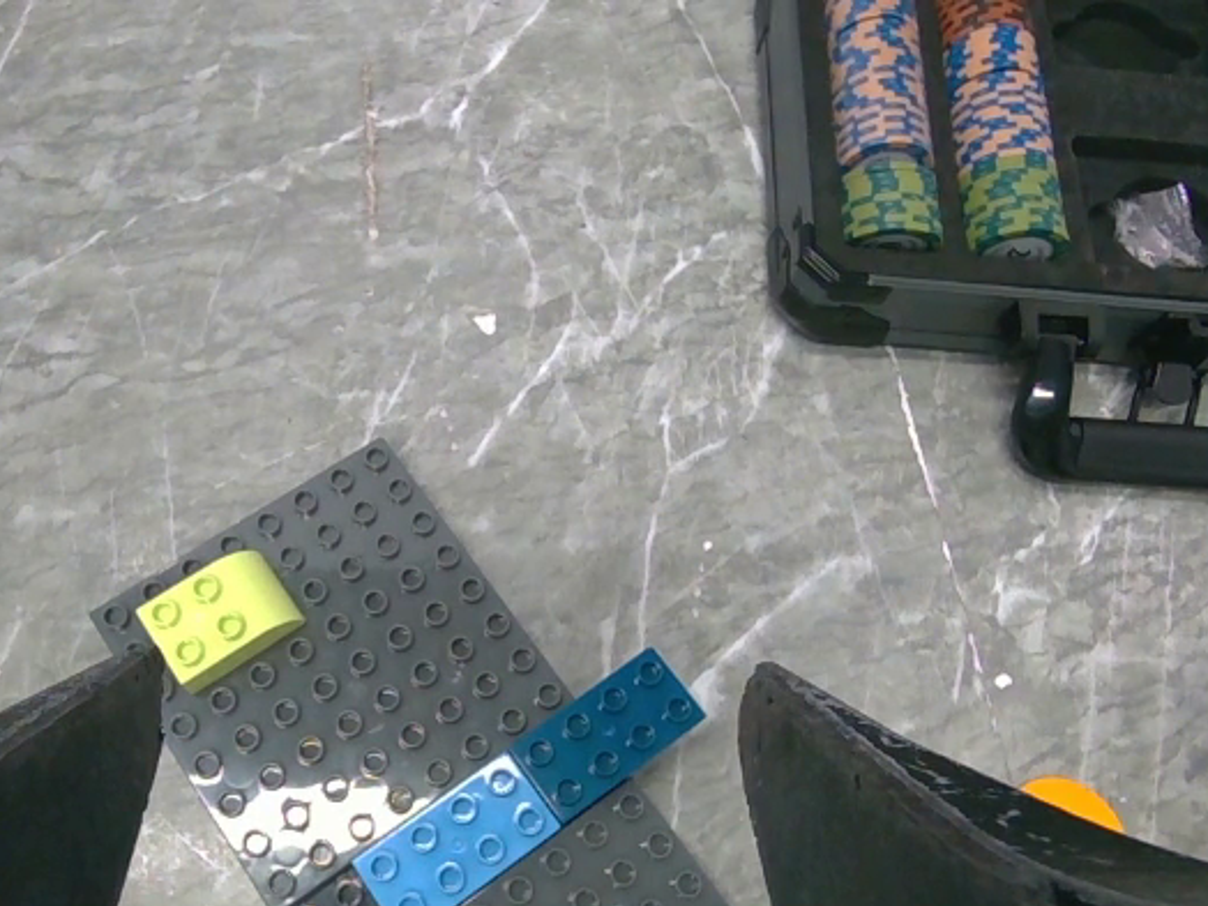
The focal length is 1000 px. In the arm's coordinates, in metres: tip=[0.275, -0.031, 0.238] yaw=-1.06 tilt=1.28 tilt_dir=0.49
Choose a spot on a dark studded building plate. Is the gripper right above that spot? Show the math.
Dark studded building plate: at (436, 579)
Spot straight below the gripper: (432, 837)
Offset right in the picture ≈ -0.001 m
Offset up in the picture ≈ 0.095 m
Picture right, in the arm's axes = (cos(yaw), sin(yaw)) = (cos(-1.06), sin(-1.06)) = (0.489, -0.872)
Picture up, in the arm's axes = (-sin(yaw), cos(yaw)) = (0.872, 0.489)
Move = offset right · picture right + offset up · picture up = -0.001 · (0.489, -0.872) + 0.095 · (0.872, 0.489) = (0.082, 0.047) m
Target = tip + move = (0.275, -0.031) + (0.082, 0.047) = (0.357, 0.016) m
Length of the move = √(0.082² + 0.047²) = 0.095 m
Lined up (within 0.02 m)? 0.095 ≥ 0.02, so no
